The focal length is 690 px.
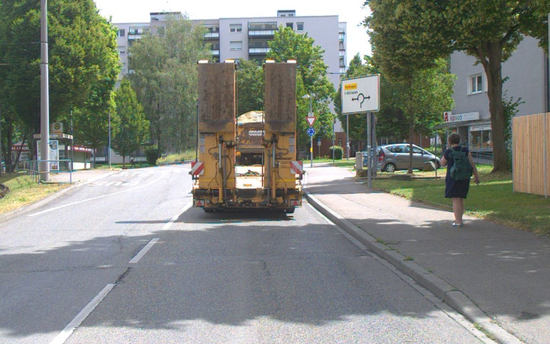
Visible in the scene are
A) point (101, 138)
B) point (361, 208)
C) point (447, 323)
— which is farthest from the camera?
point (101, 138)

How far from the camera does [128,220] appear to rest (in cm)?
1546

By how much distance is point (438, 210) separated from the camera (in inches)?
639

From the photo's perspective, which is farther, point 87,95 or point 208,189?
point 87,95

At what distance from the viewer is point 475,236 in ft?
37.6

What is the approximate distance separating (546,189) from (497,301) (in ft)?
34.9

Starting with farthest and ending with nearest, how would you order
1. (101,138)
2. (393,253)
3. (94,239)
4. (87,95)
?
(101,138) > (87,95) > (94,239) > (393,253)

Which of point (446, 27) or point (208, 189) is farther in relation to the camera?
point (446, 27)

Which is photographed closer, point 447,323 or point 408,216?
point 447,323

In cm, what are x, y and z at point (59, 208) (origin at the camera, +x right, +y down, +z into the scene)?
(-602, 97, 1915)

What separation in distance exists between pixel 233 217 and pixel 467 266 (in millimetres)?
8188

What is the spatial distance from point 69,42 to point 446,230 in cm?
3675

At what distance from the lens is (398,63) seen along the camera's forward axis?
94.3 feet

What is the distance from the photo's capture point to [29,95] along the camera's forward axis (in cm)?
4416

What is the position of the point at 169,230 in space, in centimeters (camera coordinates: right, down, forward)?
(-214, 112, 1391)

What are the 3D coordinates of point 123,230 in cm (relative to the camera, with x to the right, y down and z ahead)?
(-300, 111, 1356)

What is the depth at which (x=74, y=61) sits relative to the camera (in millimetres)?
44039

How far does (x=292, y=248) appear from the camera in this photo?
11.2 metres

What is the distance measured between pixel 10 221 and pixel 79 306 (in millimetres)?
9457

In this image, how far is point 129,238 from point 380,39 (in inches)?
729

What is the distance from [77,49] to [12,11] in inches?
251

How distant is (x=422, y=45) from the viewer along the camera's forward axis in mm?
26457

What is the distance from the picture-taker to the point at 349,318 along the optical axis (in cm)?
654
